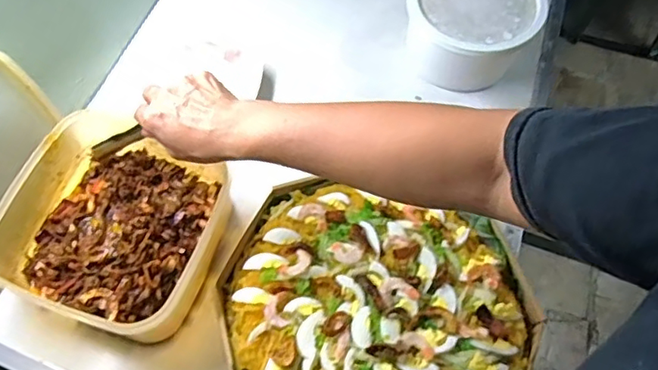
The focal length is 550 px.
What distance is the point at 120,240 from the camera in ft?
1.970

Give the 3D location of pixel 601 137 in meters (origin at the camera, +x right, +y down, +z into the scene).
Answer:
(0.144, -0.026, 0.305)

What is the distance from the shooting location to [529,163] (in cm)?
34.0

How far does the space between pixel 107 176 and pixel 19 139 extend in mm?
105

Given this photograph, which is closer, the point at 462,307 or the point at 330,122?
the point at 330,122

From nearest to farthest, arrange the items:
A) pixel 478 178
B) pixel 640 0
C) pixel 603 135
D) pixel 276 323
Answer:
pixel 603 135 → pixel 478 178 → pixel 276 323 → pixel 640 0

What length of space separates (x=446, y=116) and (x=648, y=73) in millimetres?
1497

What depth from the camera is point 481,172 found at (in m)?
0.377

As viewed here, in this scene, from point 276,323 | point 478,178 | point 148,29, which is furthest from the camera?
point 148,29

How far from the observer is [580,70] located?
164.0cm

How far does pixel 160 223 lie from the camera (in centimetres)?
60.1

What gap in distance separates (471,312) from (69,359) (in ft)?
1.351

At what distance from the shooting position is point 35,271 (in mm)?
581

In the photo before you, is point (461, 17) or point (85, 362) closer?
point (85, 362)

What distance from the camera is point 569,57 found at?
1646 millimetres

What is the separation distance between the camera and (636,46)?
172.3 cm

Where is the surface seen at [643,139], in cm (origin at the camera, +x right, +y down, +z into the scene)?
(15.7, -2.3, 29.0)

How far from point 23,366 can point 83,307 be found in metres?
0.091

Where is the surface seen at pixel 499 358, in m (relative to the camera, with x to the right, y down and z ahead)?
(0.158, 0.162, 0.544)

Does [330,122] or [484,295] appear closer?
[330,122]

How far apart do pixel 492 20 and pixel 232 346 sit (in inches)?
19.03

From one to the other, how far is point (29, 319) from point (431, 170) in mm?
461

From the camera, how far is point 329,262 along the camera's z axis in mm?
575
